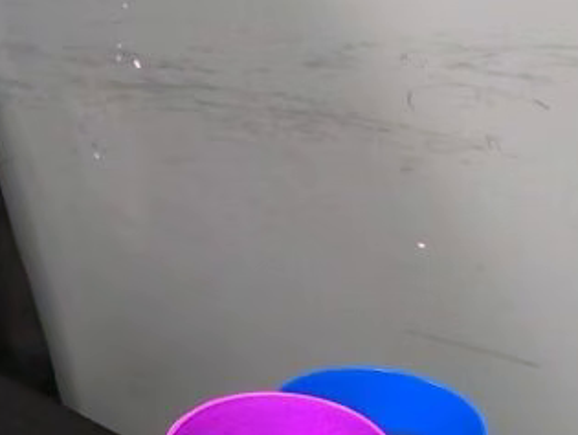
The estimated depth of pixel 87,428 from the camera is 19.1 inches.
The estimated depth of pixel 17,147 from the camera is 36.4 inches.
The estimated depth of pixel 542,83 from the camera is 21.4 inches.
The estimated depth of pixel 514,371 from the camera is 25.3 inches.
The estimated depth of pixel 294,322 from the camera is 30.1 inches.
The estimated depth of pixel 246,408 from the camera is 6.3 inches.
